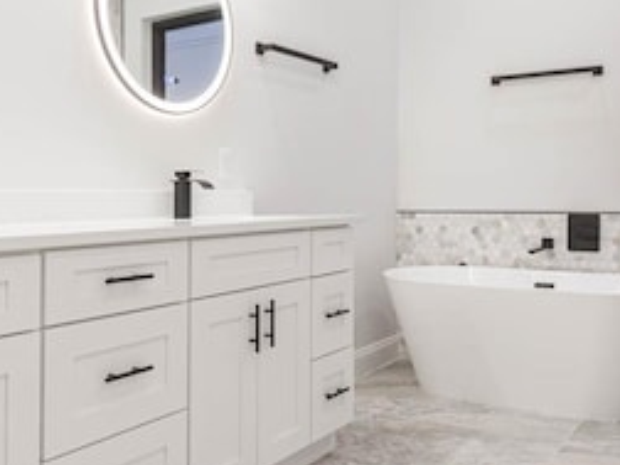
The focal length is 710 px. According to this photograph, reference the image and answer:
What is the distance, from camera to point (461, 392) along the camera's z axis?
3.18 metres

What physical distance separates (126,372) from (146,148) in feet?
3.25

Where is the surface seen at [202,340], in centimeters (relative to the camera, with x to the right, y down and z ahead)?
(-27, 28, 188)

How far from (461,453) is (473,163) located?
171 cm

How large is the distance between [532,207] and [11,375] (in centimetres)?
280

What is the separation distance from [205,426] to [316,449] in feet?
2.35

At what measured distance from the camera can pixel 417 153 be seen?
394cm

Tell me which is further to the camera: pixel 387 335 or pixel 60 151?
pixel 387 335

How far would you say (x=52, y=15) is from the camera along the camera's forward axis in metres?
2.10

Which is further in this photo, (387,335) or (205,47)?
(387,335)

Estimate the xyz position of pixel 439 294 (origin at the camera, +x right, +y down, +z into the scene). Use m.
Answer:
(0.57, 0.27, 3.12)

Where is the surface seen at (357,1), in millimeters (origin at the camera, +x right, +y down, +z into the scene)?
(254, -1196, 3605)

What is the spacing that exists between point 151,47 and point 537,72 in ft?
6.69

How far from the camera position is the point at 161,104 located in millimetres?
2463

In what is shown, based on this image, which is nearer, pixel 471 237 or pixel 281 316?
pixel 281 316

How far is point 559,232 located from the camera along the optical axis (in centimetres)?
352

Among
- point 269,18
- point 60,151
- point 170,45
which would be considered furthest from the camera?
point 269,18

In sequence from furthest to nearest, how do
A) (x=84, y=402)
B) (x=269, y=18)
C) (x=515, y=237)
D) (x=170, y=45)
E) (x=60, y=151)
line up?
1. (x=515, y=237)
2. (x=269, y=18)
3. (x=170, y=45)
4. (x=60, y=151)
5. (x=84, y=402)

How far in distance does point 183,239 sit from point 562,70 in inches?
95.9

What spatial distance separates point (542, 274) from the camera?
3497 mm

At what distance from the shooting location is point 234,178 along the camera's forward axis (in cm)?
279

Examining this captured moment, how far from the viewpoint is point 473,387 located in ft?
10.3

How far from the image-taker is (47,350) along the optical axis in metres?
1.48
